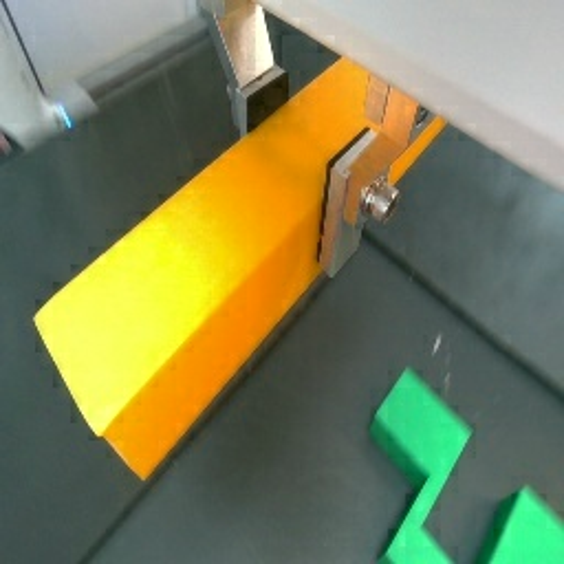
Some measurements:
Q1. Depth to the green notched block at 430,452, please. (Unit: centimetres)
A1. 26.5 cm

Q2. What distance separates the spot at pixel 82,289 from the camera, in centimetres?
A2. 10.9 cm

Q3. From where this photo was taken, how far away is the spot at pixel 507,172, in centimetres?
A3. 32.2 cm

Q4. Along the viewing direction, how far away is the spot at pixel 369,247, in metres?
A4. 0.405 m

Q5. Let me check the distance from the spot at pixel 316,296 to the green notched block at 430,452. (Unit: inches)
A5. 6.3 in

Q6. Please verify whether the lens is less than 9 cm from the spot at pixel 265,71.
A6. Nope

